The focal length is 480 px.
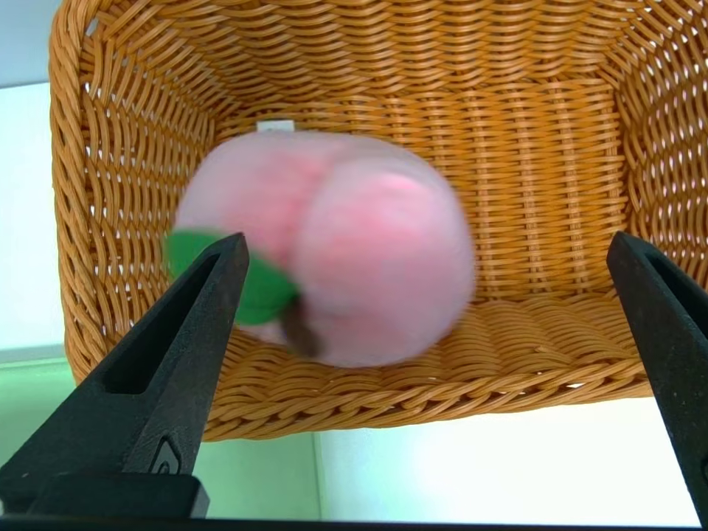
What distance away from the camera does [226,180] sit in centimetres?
17.8

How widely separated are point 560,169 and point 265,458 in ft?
0.755

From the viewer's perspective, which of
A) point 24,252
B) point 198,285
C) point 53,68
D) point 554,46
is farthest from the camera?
point 24,252

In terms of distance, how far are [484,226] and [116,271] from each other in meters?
0.181

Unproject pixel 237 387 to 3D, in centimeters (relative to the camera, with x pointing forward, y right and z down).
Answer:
(20.4, -4.9, 5.1)

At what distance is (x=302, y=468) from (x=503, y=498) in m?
0.113

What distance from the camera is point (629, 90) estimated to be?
24.0 centimetres

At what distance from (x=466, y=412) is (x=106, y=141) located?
0.189m

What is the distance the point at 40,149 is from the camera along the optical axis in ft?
0.999

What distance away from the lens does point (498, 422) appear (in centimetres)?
26.1

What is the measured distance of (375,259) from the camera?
0.166 metres

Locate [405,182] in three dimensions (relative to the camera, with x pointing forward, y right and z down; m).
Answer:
(0.168, 0.019, -0.029)

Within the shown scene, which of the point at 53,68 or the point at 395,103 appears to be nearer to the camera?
the point at 53,68

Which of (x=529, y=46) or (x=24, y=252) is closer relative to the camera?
(x=529, y=46)

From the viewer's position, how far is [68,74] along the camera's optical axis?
0.203 metres

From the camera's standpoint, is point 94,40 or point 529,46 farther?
point 529,46

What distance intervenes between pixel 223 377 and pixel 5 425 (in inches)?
6.84

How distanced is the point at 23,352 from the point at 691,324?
333 mm

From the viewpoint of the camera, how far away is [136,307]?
0.217m

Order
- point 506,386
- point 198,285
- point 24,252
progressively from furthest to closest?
point 24,252 > point 506,386 > point 198,285

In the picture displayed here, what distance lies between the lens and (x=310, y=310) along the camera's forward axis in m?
0.172

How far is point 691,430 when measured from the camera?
0.081 meters

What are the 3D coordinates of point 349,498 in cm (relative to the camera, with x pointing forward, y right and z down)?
(26.8, -0.2, 13.1)
